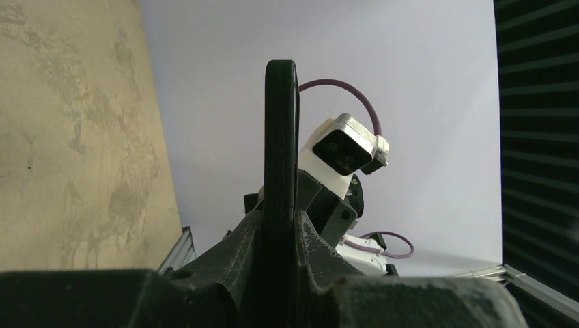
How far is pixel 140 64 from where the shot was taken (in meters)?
0.623

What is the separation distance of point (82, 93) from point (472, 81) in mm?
892

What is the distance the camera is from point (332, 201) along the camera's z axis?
246mm

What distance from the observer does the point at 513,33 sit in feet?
6.645

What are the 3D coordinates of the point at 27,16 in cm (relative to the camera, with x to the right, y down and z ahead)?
(-28.4, -16.0, 31.1)

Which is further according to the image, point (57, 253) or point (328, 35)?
point (328, 35)

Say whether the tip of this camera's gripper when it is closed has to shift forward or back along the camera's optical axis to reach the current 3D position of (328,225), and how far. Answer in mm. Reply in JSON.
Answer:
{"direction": "forward", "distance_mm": 89}

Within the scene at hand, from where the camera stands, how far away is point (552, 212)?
2.000 meters

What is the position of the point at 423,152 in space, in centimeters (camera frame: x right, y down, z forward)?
(36.4, -4.2, 82.0)

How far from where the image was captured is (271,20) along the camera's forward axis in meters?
0.734

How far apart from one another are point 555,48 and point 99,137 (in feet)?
7.939

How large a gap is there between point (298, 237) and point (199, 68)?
0.724m

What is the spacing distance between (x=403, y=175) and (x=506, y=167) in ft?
6.608

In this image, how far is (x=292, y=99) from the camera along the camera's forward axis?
104 mm

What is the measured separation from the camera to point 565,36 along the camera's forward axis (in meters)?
1.717

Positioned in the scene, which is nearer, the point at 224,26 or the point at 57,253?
the point at 57,253

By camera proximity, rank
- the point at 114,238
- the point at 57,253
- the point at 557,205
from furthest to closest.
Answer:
the point at 557,205
the point at 114,238
the point at 57,253

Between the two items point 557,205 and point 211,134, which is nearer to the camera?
point 211,134

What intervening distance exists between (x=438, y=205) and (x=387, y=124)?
28.4 centimetres

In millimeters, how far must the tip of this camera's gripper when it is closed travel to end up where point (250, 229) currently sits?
38

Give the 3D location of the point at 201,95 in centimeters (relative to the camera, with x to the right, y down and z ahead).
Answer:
(-23.3, -18.1, 74.1)

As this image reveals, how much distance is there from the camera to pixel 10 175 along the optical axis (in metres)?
0.261

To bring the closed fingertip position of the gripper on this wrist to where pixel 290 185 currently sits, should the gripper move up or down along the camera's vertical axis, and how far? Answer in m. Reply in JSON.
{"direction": "up", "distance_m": 0.018}

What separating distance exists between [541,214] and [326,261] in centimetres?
268.3

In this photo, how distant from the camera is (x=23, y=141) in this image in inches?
11.04

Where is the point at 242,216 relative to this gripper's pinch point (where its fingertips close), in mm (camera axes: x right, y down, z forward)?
(-133, 109, 650)

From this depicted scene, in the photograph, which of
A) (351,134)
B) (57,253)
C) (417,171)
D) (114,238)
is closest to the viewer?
(351,134)
